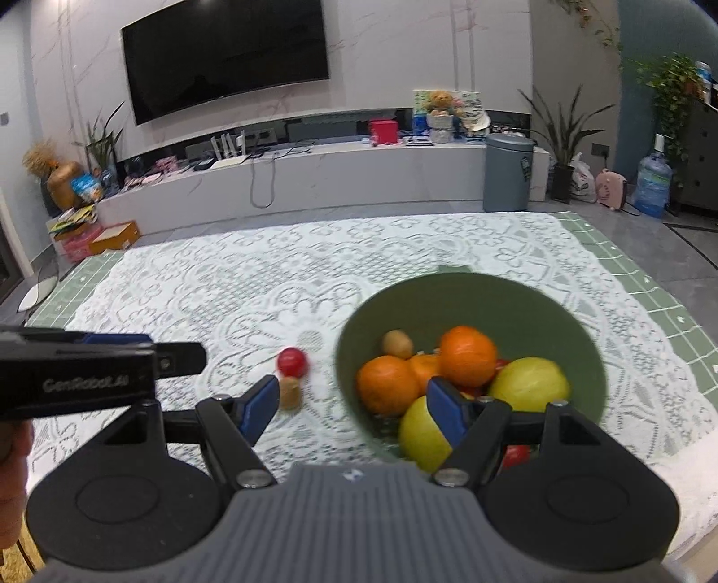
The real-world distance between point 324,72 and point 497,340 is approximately 1.73 m.
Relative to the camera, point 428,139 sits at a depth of 1.65 m.
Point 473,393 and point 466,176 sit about 1.67 m from each other.
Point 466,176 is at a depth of 1.65 m.
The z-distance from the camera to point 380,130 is 1.64 m.
